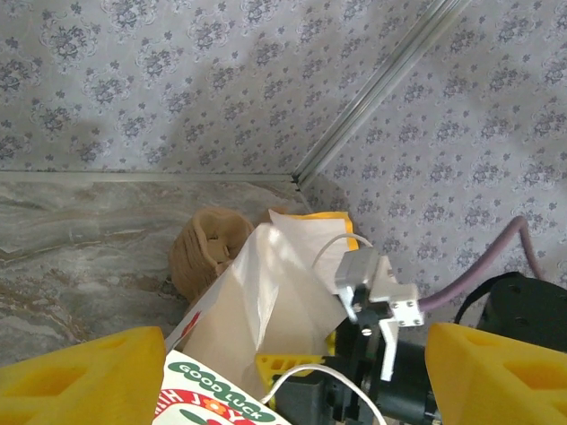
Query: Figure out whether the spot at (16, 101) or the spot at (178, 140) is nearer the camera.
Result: spot at (16, 101)
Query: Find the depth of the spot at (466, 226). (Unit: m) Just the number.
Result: 0.703
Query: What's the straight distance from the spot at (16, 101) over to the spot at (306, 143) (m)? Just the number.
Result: 0.601
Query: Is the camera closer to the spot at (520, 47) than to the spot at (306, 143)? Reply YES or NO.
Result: YES
